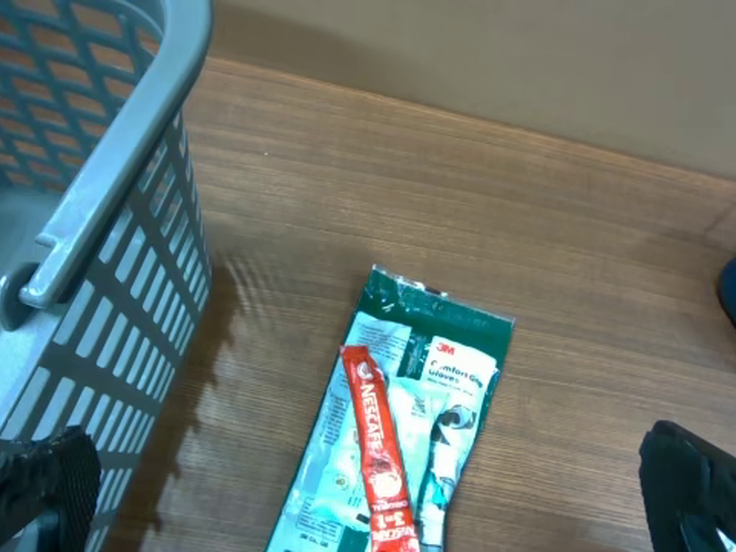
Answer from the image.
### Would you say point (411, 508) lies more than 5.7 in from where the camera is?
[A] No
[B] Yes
B

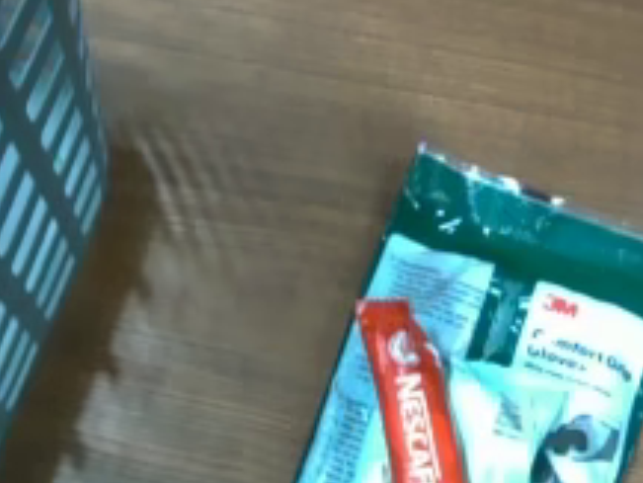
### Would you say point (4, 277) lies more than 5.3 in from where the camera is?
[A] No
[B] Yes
B

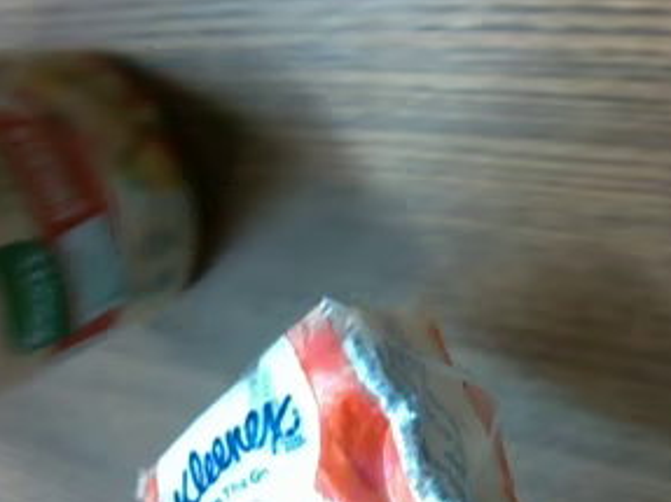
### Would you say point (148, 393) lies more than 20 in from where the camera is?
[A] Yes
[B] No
B

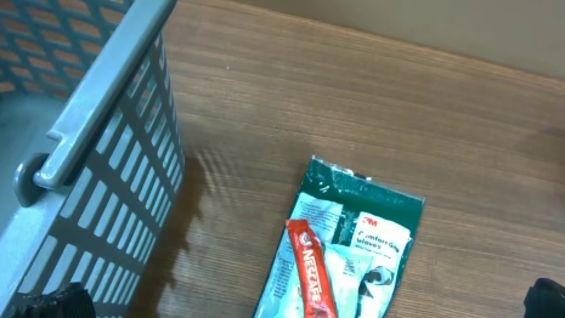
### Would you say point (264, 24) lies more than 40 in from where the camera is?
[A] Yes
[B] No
B

